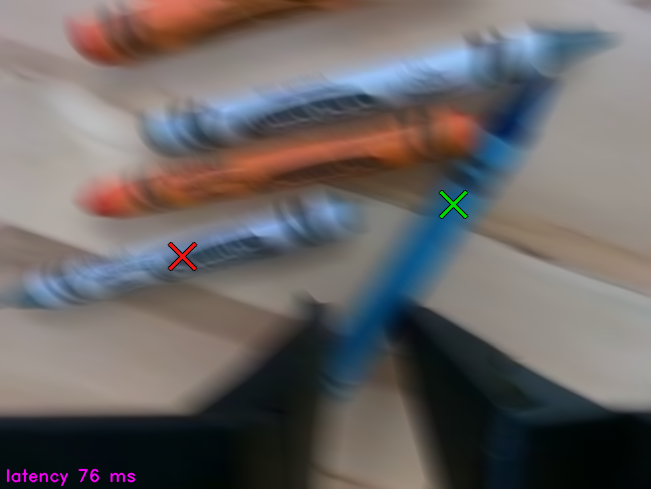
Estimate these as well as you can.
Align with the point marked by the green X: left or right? Right
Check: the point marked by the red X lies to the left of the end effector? Yep
